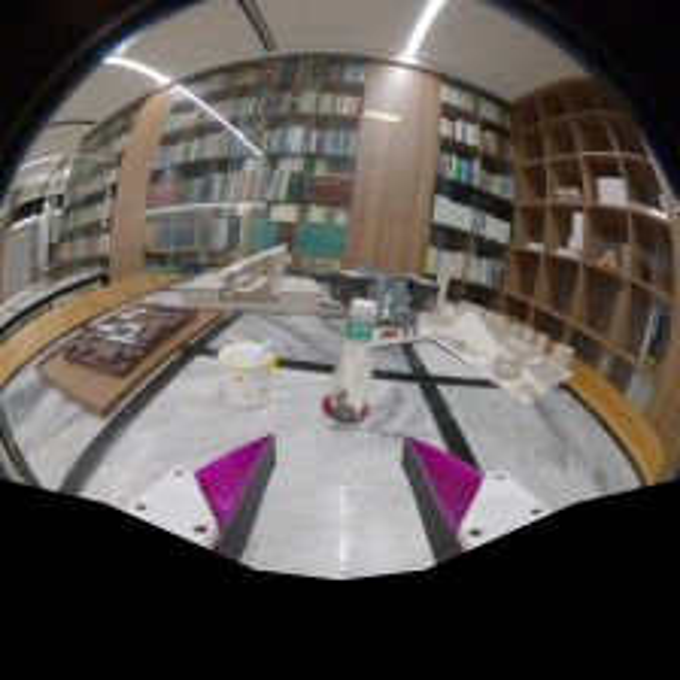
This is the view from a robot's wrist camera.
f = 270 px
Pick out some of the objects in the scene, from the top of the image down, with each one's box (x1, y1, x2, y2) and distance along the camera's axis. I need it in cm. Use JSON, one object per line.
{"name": "wooden bookshelf", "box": [143, 55, 367, 273], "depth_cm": 196.3}
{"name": "wooden bookshelf", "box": [425, 79, 543, 310], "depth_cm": 215.1}
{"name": "green book", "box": [249, 219, 279, 252], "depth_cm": 228.0}
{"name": "green book", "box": [294, 222, 346, 255], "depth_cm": 230.0}
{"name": "white architectural model", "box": [182, 246, 322, 316], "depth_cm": 99.3}
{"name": "clear plastic bottle", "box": [331, 301, 376, 422], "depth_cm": 41.4}
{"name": "white architectural model", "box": [422, 301, 574, 404], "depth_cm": 84.6}
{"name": "white polka dot cup", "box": [219, 343, 276, 410], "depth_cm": 42.6}

